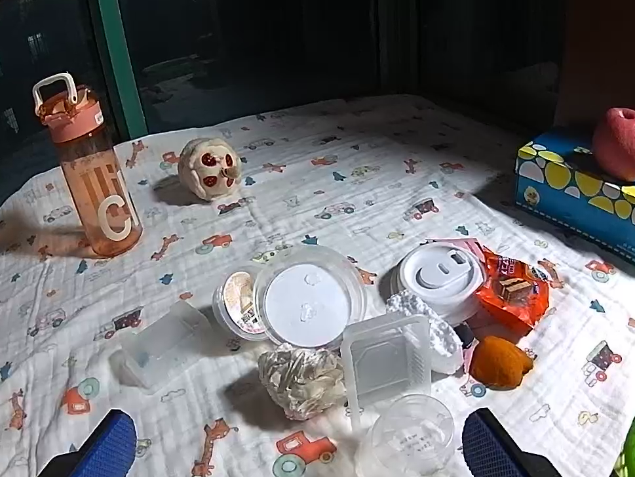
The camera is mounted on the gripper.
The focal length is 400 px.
Question: With y measured upward from the image's bottom edge, which of the orange snack packet near <512, 296> or the crumpled wrapper ball near <302, 381> comes first when sorting by y descending?
Answer: The orange snack packet.

Question: From the camera, which is not to the right of the other, the crumpled wrapper ball near <302, 381> or the orange peel near <499, 364>?
Answer: The crumpled wrapper ball.

Question: Which side edge of the image does the white cup lid near <440, 272> fail to be nearer to than the crumpled wrapper ball near <302, 381>, right or left?
Answer: Left.

Question: In a horizontally flipped, selfie-style version of this photo, is the white cup lid near <440, 272> on the right or left?
Answer: Left.

